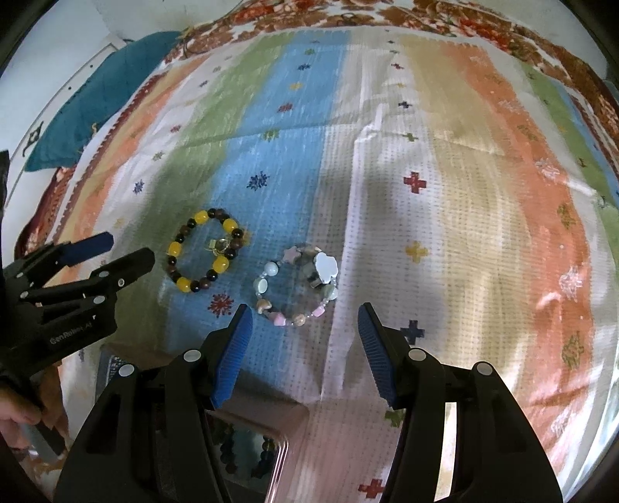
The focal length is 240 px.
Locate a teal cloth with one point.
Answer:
(96, 101)

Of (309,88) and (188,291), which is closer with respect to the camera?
(188,291)

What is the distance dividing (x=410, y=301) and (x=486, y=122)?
0.24 m

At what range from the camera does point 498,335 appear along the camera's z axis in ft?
0.41

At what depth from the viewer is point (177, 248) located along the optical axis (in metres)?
0.20

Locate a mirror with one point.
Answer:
(252, 444)

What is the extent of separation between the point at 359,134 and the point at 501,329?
0.21 meters

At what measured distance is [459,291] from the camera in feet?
0.46

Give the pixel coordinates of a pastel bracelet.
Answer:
[325,266]

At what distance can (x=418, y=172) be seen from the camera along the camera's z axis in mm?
178

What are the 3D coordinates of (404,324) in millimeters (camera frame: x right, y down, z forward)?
(63, 46, 142)

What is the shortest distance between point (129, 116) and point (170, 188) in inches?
16.18

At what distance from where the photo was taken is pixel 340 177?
19.3cm

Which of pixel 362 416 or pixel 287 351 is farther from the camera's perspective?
pixel 287 351

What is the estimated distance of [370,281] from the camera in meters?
0.16

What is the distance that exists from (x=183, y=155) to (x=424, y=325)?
32.0 centimetres

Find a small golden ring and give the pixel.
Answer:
[220, 244]

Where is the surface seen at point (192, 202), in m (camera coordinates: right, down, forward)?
(-0.121, -0.052, 0.224)

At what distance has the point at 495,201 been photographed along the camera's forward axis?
15.7cm

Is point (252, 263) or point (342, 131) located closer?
point (252, 263)

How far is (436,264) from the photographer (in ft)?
0.50
